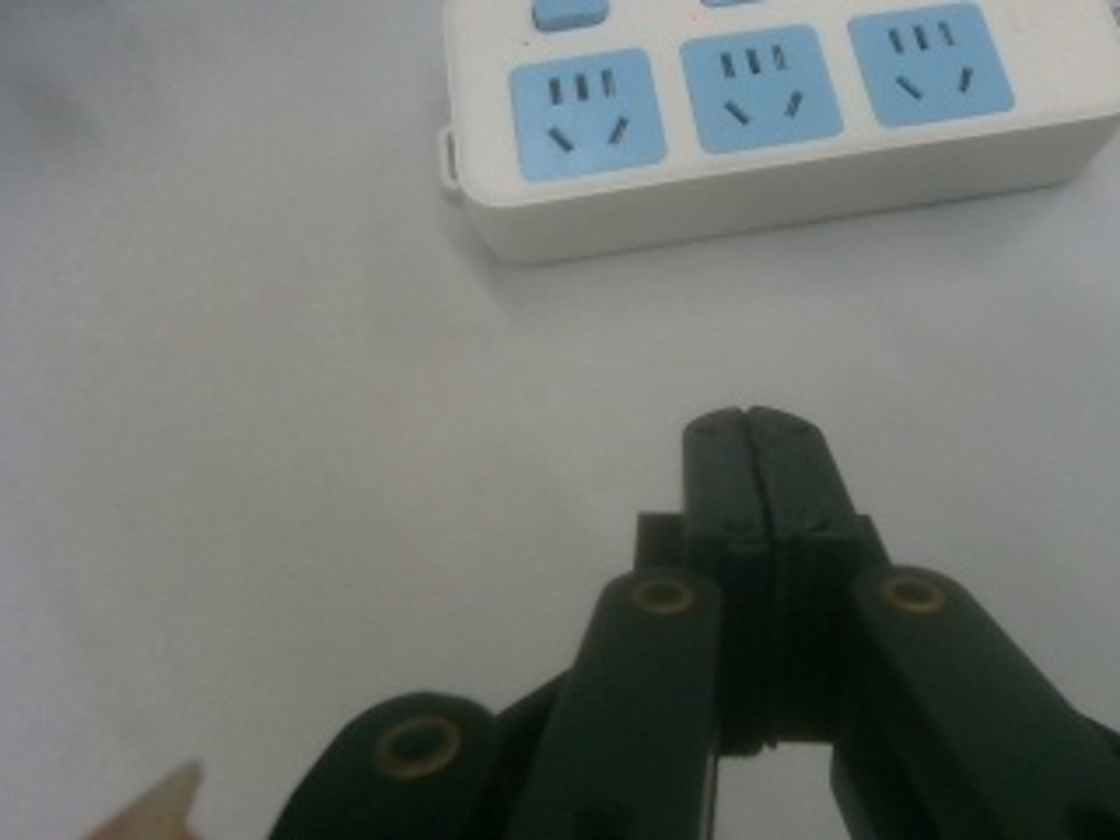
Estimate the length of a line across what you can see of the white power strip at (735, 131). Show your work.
Real span ≈ 16.3 cm
Edge pixels: (446, 131), (1111, 131)
Span in the image = 1111 - 446 = 665 px
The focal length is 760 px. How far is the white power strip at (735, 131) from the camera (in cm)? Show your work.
Distance = focal length * real span / span in the image = 760 * 16.3 / 665 = 18.6 cm
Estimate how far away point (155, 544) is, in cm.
18.0
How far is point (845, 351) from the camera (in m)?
0.196
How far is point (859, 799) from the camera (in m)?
0.071
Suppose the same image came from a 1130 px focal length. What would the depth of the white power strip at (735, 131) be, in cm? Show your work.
Distance = focal length * real span / span in the image = 1130 * 16.3 / 665 = 27.7 cm
